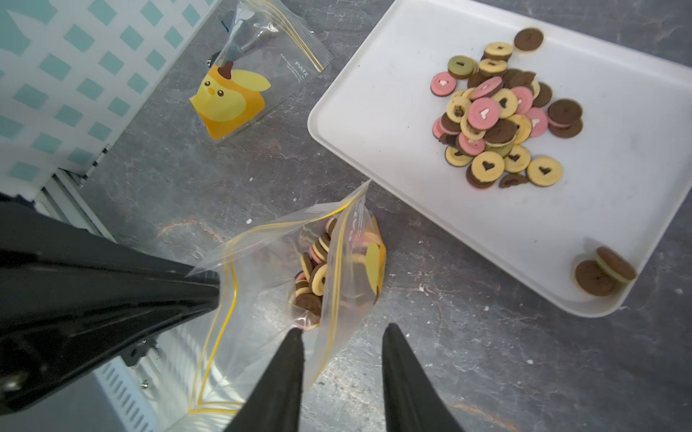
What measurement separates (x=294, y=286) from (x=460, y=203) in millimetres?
219

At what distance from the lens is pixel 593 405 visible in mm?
212

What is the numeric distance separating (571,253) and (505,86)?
0.186 meters

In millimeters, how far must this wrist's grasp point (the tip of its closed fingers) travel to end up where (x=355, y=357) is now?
198

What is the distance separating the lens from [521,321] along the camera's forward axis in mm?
239

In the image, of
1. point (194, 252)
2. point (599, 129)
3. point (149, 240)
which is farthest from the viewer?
point (149, 240)

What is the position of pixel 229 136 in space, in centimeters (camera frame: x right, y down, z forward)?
(-17.7, -10.9, 38.9)

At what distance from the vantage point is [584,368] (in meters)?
0.220

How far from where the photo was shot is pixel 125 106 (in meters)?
0.510

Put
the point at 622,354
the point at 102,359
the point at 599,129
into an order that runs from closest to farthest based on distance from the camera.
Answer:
1. the point at 102,359
2. the point at 622,354
3. the point at 599,129

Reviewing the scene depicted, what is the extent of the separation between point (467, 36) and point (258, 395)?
0.429m

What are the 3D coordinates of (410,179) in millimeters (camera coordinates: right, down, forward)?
(87, -34, 300)

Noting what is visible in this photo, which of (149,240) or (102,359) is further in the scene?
(149,240)

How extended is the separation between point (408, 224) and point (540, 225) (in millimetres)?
134

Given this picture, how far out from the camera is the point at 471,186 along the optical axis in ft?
0.923

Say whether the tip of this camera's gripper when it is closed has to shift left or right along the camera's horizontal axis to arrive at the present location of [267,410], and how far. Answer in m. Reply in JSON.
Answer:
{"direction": "left", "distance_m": 0.019}

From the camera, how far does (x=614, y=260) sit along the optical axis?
216 millimetres

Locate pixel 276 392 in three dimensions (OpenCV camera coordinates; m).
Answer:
(-0.017, 0.046, 0.065)

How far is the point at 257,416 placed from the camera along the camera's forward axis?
0.059m

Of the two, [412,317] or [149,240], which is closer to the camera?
[412,317]

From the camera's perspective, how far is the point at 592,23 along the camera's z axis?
0.301 metres

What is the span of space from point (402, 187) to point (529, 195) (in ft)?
0.448

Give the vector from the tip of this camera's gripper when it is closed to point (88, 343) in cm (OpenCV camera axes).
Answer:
(-10.5, 0.2, 0.6)

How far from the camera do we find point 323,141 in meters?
0.338

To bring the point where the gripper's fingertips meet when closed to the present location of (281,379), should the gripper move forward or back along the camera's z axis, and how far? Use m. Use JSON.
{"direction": "back", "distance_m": 0.026}

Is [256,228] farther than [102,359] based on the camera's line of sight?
Yes

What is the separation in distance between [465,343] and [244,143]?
37.9 centimetres
